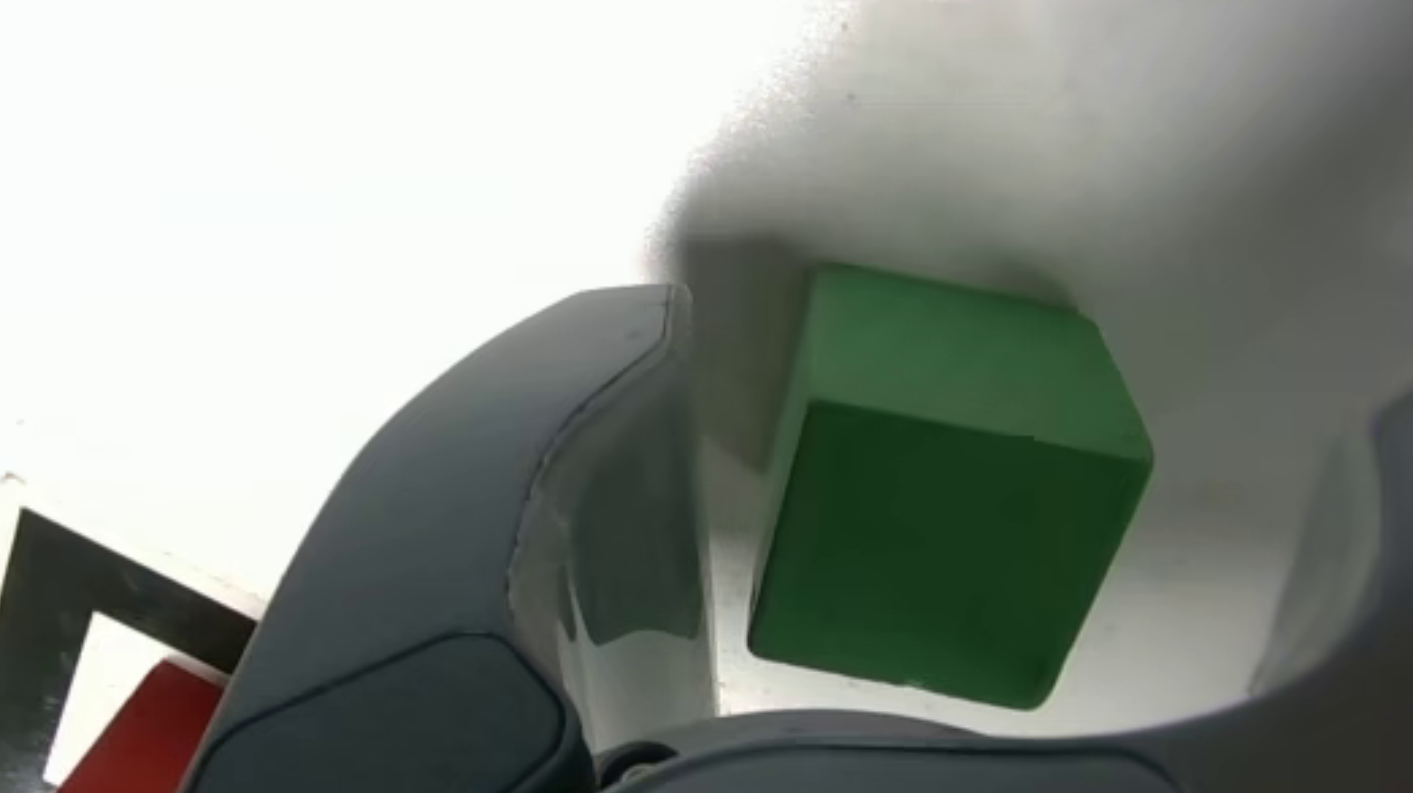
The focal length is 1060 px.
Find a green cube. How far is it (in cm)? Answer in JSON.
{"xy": [962, 466], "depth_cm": 12.0}
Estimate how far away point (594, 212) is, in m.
0.154
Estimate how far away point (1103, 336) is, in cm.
14.4
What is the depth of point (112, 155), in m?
0.160
